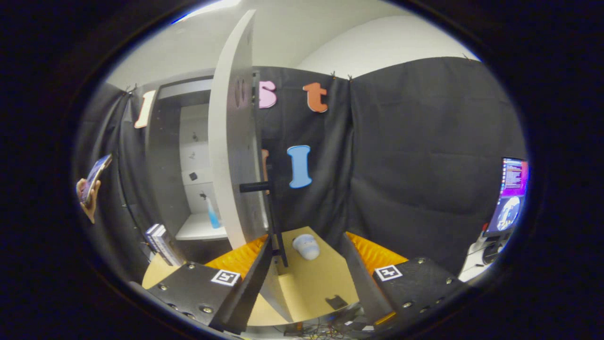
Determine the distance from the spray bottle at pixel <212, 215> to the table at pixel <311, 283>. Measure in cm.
51.9 centimeters
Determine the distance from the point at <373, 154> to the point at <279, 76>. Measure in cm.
98.6 centimeters
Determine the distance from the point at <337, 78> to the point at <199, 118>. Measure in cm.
120.8 centimeters
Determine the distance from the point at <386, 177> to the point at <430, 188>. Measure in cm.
33.9 centimeters
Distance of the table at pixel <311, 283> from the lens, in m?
0.510 meters
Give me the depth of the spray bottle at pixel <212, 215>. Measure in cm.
48.7 centimeters
